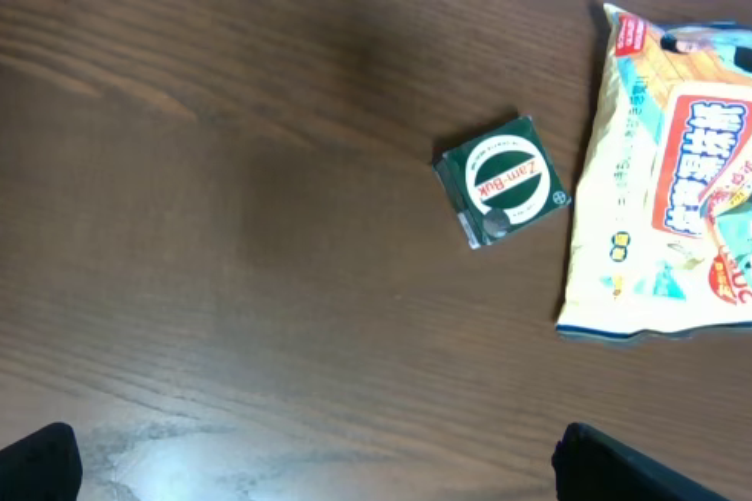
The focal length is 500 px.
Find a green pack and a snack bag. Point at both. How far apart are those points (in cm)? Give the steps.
Green pack: at (501, 183), depth ~ 30.4 cm
Snack bag: at (685, 238), depth ~ 29.6 cm
Gap in the image plane ~ 11.4 cm
Depth gap = 30.4 - 29.6 = 0.8 cm
Distance = sqrt(gap in the image plane**2 + depth gap**2) = sqrt(11.4**2 + 0.8**2) = 11.4 cm
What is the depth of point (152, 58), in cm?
30.7
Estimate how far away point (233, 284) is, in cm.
30.5
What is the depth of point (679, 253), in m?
0.30
